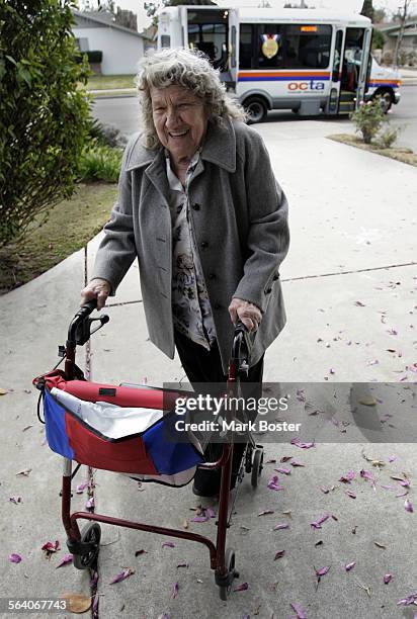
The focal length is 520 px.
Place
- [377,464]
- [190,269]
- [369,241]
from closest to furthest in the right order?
1. [190,269]
2. [377,464]
3. [369,241]

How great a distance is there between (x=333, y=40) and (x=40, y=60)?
1132cm

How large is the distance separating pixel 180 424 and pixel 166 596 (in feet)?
2.81

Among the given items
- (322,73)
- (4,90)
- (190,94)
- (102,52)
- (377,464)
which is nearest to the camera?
(190,94)

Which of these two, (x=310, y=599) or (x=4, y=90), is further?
(x=4, y=90)

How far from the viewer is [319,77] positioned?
13586 mm

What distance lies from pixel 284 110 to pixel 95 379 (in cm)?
1451

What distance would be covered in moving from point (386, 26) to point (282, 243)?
5516 centimetres

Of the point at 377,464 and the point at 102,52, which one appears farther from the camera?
the point at 102,52

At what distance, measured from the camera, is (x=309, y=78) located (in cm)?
1354

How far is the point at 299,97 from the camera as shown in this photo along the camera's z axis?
13.8 meters

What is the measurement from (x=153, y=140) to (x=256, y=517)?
170cm

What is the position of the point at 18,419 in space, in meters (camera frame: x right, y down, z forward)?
(-1.09, 0.63, 2.97)

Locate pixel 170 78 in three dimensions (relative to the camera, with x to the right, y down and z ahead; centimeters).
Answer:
(-13, -78, 174)

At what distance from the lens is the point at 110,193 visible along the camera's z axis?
7426 millimetres

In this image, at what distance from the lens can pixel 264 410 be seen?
3086 mm

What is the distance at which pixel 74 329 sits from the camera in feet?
5.95

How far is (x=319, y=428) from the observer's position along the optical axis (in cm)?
288

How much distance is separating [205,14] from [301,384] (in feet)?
40.4

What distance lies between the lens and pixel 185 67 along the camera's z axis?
68.2 inches

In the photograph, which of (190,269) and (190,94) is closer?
(190,94)

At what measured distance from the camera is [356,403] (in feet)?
10.1

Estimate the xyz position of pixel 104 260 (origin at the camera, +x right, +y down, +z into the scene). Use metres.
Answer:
(-0.42, -0.20, 2.10)
